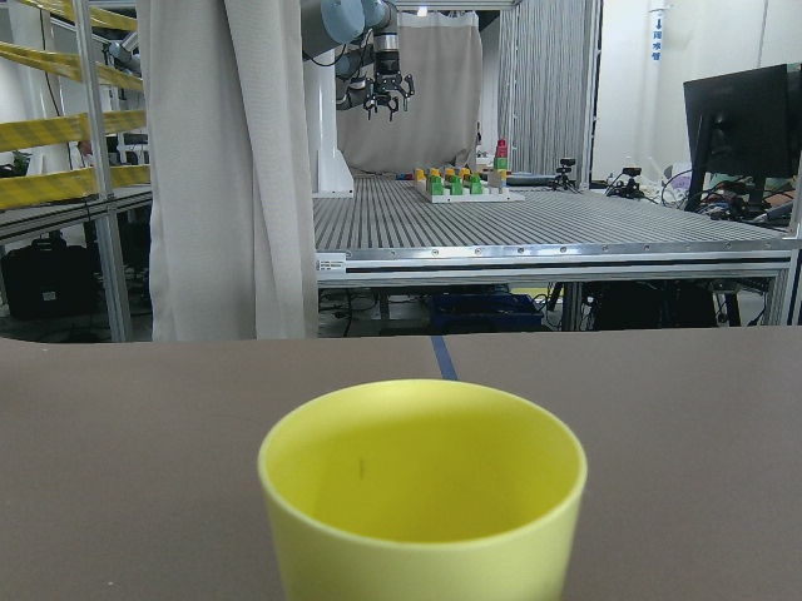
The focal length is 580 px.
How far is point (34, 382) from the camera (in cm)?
40.6
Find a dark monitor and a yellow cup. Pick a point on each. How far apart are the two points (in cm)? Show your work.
Dark monitor: at (733, 144), depth ≈ 185.0 cm
Yellow cup: at (414, 488), depth ≈ 18.3 cm
Offset in the image plane ≈ 119.5 cm
Depth offset = 185.0 − 18.3 = 166.7 cm
Distance = √(offset in the image plane² + depth offset²) = √(119.5² + 166.7²) = 205.1 cm
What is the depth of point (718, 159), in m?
1.94
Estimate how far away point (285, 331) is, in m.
0.95
